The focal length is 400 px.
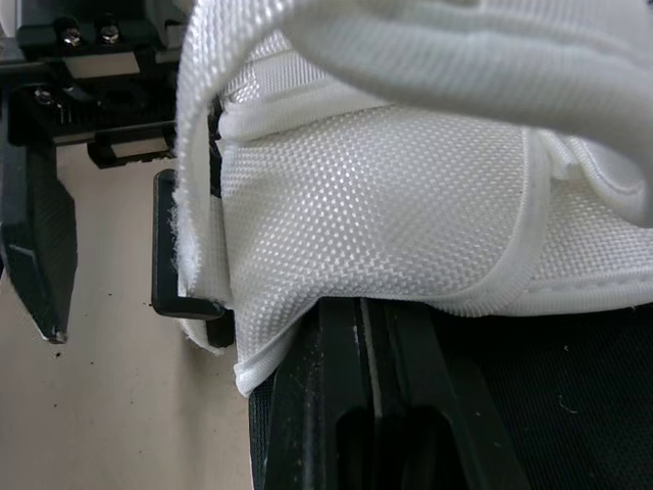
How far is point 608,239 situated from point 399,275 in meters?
0.046

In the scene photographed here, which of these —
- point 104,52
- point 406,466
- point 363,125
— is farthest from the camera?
point 104,52

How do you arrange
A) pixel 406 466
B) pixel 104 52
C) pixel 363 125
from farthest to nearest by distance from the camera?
pixel 104 52 > pixel 363 125 > pixel 406 466

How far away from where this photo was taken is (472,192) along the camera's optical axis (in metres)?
0.072

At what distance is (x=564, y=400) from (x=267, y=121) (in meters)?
0.085

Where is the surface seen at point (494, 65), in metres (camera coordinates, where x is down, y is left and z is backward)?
(-0.027, -0.026, -0.062)

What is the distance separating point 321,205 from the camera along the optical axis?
2.85 inches

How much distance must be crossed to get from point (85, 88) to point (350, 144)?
9.0 cm

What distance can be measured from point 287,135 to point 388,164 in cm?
2.3

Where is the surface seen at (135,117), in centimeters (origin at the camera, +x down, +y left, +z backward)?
(-4.2, 6.4, -13.5)

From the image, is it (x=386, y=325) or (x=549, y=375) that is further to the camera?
(x=549, y=375)

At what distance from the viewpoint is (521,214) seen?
0.239ft

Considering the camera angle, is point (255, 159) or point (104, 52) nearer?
point (255, 159)

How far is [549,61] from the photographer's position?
6.4 cm

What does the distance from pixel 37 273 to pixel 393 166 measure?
0.096m

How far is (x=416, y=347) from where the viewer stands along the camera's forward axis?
2.43 inches

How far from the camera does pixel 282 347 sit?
0.074m

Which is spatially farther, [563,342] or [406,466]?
[563,342]

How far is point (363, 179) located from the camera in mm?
73

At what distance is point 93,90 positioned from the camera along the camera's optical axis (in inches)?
4.77

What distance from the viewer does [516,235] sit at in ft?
0.234

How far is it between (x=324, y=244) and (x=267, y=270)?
0.012 meters

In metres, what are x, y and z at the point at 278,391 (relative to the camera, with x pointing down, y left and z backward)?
(0.023, 0.007, -0.061)
